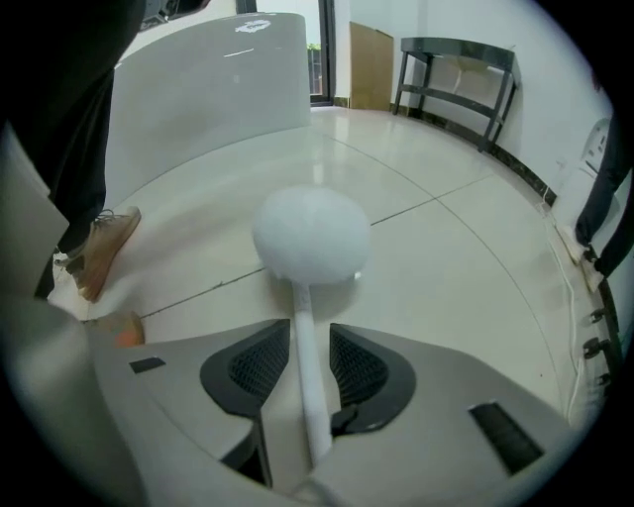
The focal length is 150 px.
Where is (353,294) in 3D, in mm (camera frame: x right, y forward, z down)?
(39, 148, 45)

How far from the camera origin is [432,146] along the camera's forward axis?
1.619 feet

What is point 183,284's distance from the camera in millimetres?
159

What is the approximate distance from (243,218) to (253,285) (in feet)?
0.390

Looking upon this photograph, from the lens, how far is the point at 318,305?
0.470ft

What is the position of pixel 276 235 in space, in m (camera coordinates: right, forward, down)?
(-0.030, 0.118, -0.012)

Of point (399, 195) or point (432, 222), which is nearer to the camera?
point (432, 222)

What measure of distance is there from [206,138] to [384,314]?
80.7 centimetres

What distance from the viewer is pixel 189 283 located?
0.524 ft

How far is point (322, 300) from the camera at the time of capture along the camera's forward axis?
0.146 metres

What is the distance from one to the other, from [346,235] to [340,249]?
1.2cm

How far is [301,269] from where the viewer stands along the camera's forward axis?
11.9cm

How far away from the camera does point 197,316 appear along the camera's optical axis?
137 mm

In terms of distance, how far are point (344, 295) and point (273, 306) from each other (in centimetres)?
7.3

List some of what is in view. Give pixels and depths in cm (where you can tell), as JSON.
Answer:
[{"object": "ball", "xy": [310, 236], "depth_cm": 11.3}, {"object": "stick", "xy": [306, 365]}, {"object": "white bathtub", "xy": [208, 79]}, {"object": "brown shoe", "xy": [104, 247]}]

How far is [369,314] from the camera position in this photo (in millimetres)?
135

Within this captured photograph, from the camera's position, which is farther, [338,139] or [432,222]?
[338,139]

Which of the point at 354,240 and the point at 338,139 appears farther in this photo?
the point at 338,139
